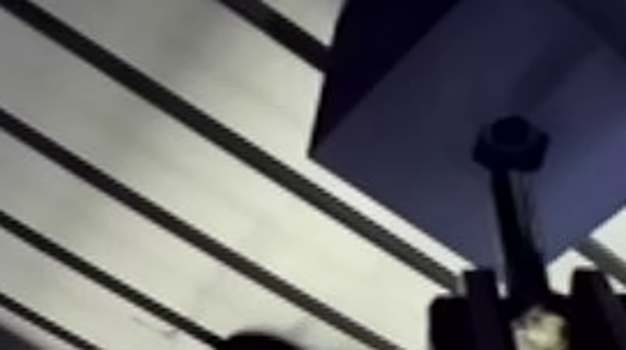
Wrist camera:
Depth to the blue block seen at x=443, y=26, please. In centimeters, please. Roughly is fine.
20 centimeters
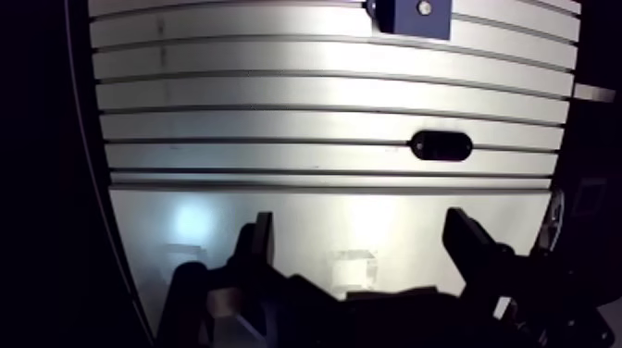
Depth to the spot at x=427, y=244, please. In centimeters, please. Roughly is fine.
59 centimeters
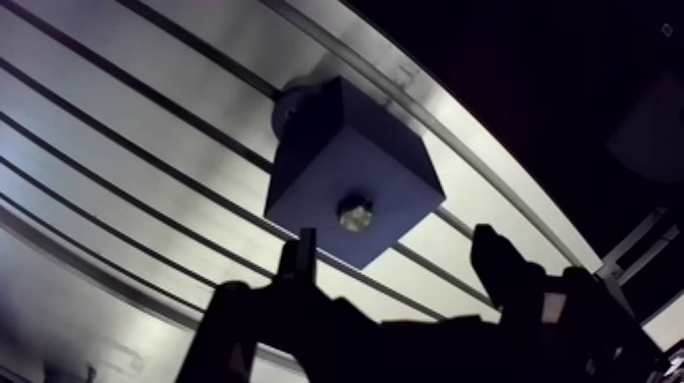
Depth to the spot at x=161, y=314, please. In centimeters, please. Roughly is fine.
39 centimeters
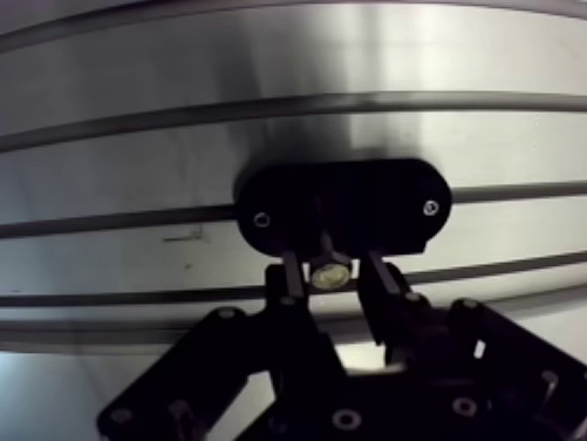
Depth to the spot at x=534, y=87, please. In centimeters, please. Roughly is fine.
19 centimeters
